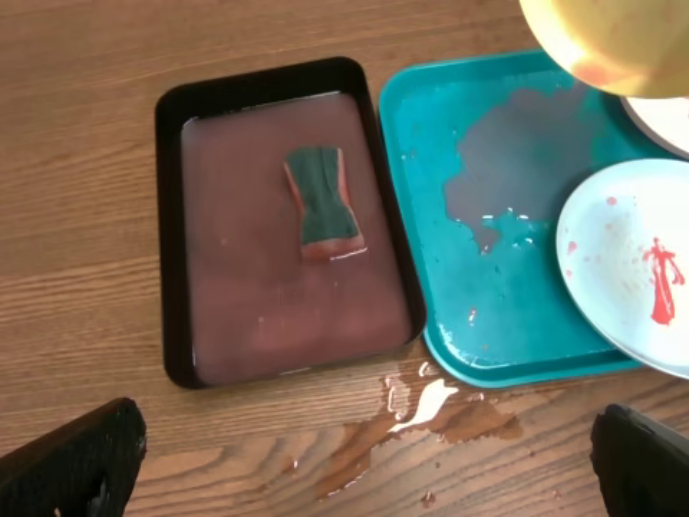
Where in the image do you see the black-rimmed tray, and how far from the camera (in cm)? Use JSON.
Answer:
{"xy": [174, 246], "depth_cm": 38.6}

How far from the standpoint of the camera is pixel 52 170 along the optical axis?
1.464ft

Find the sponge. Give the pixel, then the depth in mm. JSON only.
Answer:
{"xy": [325, 208], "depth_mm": 374}

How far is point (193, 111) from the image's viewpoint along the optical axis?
441 millimetres

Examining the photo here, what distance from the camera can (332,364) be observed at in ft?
1.14

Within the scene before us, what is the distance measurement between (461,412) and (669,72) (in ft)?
0.86

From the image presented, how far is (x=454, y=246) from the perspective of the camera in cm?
38.1

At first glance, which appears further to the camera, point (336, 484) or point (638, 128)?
point (638, 128)

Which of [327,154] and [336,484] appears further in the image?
[327,154]

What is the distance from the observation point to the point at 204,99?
0.43 meters

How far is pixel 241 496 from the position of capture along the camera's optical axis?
0.33 m

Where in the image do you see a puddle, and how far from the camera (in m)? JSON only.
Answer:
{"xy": [427, 410], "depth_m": 0.337}

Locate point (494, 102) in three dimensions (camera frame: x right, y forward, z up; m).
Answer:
(0.142, 0.434, 0.147)

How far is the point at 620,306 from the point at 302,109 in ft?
1.05

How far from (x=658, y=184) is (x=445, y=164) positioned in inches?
7.02

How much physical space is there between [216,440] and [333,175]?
22.1cm

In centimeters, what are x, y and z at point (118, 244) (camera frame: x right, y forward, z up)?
(-19.4, 41.0, 1.2)

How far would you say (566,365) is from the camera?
33.5 cm

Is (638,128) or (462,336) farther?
(638,128)

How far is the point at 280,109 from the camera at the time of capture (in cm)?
44.4
